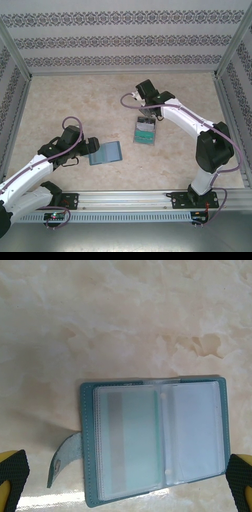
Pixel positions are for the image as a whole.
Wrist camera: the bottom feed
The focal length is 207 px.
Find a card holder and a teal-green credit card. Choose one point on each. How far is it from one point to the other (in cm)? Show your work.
Card holder: pixel (153, 439), depth ≈ 18.8 cm
Teal-green credit card: pixel (135, 436), depth ≈ 18.1 cm
Difference across the image ≈ 1.8 cm
Depth difference = 18.8 - 18.1 = 0.7 cm
Total distance = sqrt(difference across the image^2 + depth difference^2) = sqrt(1.8^2 + 0.7^2) = 1.9 cm
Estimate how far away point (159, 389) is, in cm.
19.4
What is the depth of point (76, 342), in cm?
17.5
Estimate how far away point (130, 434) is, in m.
0.179
